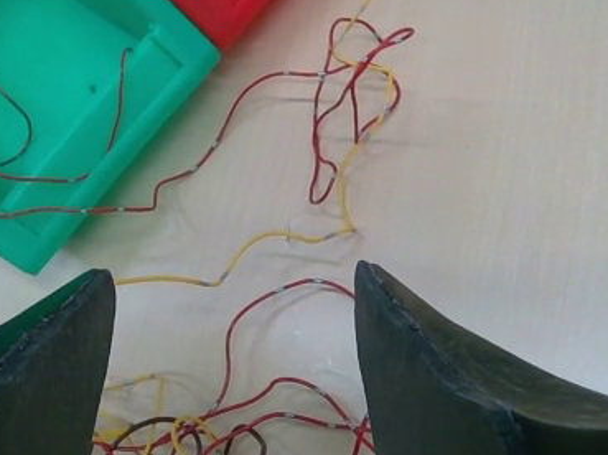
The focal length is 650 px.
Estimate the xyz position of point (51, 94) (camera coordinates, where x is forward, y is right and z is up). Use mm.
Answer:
(314, -126, 66)

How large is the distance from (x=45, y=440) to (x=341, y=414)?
14.5 centimetres

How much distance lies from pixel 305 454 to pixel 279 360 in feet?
0.113

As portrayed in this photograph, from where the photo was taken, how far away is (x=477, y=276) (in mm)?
239

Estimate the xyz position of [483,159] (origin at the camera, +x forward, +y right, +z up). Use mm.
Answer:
(252, 68, 26)

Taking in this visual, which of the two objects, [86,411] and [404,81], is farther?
[404,81]

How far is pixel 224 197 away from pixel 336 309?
6.8cm

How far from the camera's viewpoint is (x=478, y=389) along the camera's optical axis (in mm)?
81

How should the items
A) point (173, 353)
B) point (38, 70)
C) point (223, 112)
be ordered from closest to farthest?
point (173, 353), point (223, 112), point (38, 70)

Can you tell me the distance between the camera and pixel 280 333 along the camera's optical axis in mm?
250

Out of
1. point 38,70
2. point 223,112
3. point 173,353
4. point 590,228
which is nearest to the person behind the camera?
point 590,228

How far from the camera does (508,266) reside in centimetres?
23.7

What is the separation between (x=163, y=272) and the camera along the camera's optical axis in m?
0.270

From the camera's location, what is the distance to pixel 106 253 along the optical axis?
28.0 centimetres

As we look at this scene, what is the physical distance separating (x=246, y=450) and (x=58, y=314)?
5.78 inches

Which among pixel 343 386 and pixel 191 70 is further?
pixel 191 70

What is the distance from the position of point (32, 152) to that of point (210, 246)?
109 mm

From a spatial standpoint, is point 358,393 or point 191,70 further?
point 191,70

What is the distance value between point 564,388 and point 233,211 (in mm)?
200

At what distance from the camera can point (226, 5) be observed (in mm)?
260

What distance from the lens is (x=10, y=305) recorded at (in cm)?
28.4

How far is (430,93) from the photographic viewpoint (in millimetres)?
266

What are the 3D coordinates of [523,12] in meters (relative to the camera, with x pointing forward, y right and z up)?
(0.267, 0.089, 0.088)
